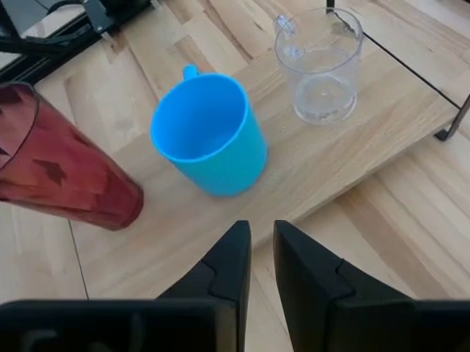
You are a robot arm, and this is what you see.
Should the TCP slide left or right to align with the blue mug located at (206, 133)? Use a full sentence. In this image, the blue mug located at (206, 133) sits on the gripper's left.
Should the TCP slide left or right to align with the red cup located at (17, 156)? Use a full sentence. In this image, the red cup located at (17, 156) sits on the gripper's left.
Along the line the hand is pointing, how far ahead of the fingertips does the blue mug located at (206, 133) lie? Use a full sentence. The approach-axis offset between the TCP and the blue mug located at (206, 133) is 235mm.
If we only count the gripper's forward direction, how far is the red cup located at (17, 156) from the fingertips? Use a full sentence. Projected onto the approach axis, the distance from the fingertips to the red cup located at (17, 156) comes to 114mm.
